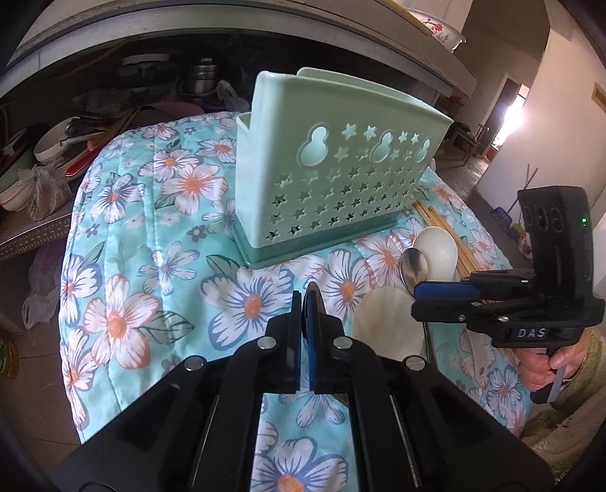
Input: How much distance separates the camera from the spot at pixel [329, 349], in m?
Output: 0.078 meters
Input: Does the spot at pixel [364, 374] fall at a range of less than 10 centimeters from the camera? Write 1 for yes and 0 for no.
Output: 1
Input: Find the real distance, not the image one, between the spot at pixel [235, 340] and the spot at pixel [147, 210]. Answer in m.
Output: 0.142 meters
